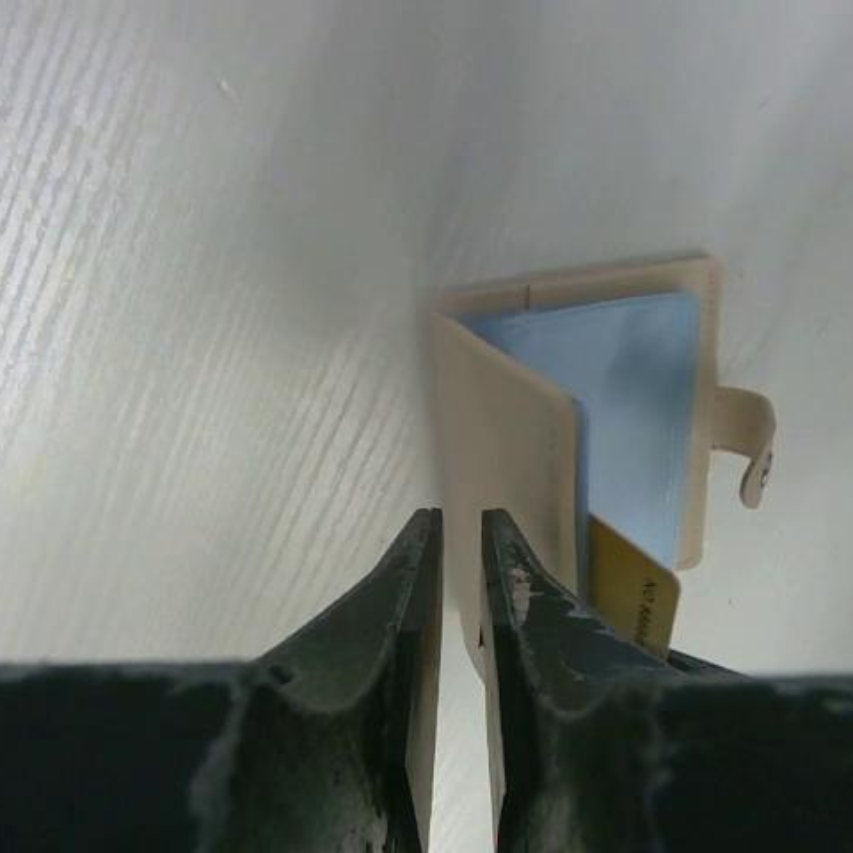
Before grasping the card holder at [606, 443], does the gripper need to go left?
no
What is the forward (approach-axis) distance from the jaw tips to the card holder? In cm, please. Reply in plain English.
That'd be 5.9 cm.
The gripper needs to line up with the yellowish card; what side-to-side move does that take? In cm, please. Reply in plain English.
Maybe 3.1 cm to the right.
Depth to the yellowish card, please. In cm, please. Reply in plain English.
13.6 cm or so.
